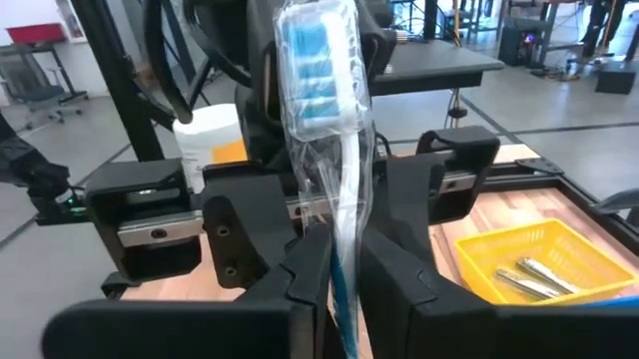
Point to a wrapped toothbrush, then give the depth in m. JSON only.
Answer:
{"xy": [321, 110], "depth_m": 0.100}

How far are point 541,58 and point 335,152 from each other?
511.2cm

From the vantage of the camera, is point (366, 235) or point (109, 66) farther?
point (109, 66)

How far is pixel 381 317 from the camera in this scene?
0.249 feet

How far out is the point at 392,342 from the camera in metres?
0.07

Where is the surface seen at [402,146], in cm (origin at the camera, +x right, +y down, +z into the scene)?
(67.9, -28.6, 257.2)

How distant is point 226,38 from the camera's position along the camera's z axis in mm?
172

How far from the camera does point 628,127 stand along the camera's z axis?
2587mm

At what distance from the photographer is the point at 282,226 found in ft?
0.39

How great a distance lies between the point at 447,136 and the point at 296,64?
0.290 feet

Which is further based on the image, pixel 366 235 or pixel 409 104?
pixel 409 104

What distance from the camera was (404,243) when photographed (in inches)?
4.70

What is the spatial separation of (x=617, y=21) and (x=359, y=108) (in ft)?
16.59

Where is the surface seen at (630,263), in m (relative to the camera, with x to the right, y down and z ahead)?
(0.413, 0.107, 0.424)

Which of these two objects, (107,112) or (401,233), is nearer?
(401,233)

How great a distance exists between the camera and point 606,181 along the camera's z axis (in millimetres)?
1998

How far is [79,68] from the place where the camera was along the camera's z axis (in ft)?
15.37

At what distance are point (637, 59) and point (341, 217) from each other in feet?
16.69
